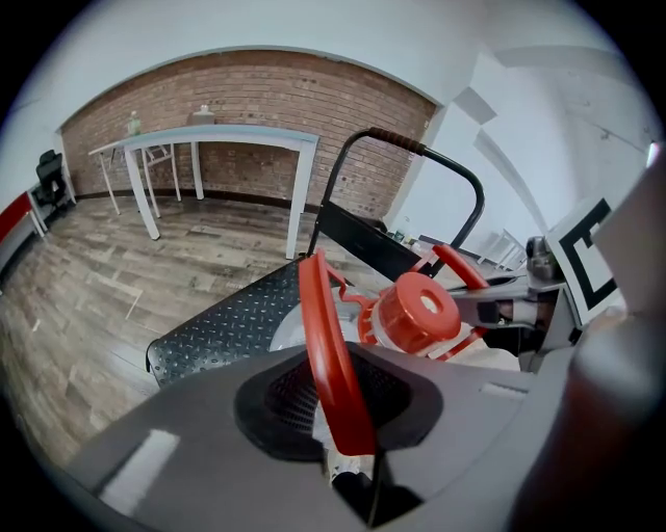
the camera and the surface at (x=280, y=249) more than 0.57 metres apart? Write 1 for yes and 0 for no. 1
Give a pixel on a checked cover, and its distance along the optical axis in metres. Not visible
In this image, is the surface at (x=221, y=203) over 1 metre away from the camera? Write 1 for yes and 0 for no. 1
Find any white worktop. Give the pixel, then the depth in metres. (x=219, y=136), 0.47 metres
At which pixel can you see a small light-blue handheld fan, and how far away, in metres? Not in the image
